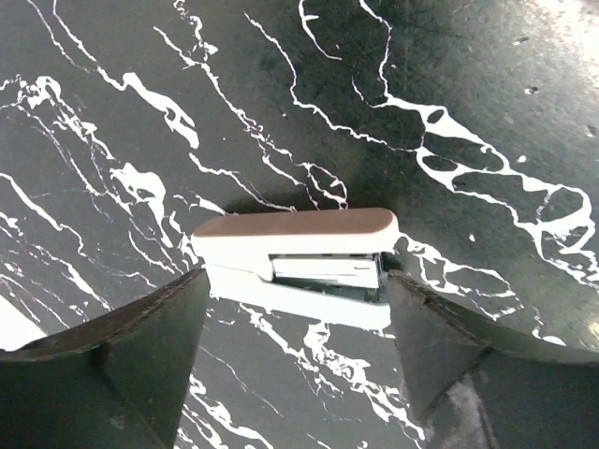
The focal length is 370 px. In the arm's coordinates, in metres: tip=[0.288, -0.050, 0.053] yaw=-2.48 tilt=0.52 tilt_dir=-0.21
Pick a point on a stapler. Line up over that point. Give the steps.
Stapler: pixel (309, 264)
Going straight down, the gripper lands at: (309, 255)
Offset right in the picture ≈ -0.002 m
Offset up in the picture ≈ -0.009 m
Picture right, in the arm's axes = (cos(yaw), sin(yaw)) = (cos(-2.48), sin(-2.48)) = (-0.789, -0.614)
Picture up, in the arm's axes = (-sin(yaw), cos(yaw)) = (0.614, -0.789)
Move = offset right × picture right + offset up × picture up = -0.002 × (-0.789, -0.614) + (-0.009) × (0.614, -0.789) = (-0.004, 0.008) m
Goal = tip + move = (0.288, -0.050) + (-0.004, 0.008) = (0.284, -0.042) m
Length of the move = √((-0.004)² + 0.008²) = 0.009 m
Already lined up (within 0.02 m)? 0.009 < 0.02, so yes
